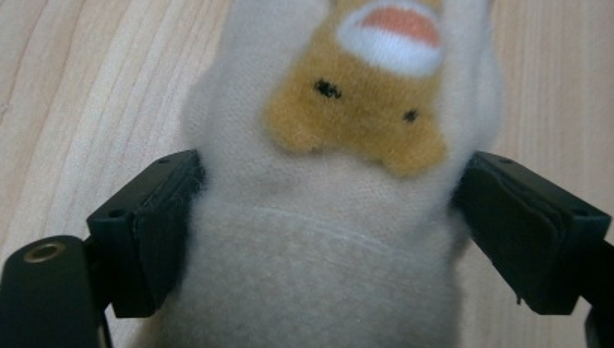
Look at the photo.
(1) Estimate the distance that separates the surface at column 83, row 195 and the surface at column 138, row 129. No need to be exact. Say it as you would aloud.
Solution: Three centimetres
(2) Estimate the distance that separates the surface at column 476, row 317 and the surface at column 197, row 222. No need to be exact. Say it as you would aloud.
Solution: Nine centimetres
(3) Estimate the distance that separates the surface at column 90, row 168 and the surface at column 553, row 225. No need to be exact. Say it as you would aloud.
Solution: Thirteen centimetres
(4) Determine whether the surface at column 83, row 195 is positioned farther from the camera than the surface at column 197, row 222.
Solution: Yes
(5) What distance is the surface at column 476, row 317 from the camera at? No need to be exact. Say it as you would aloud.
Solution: Eleven centimetres
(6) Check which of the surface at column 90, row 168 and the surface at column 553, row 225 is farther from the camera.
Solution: The surface at column 90, row 168
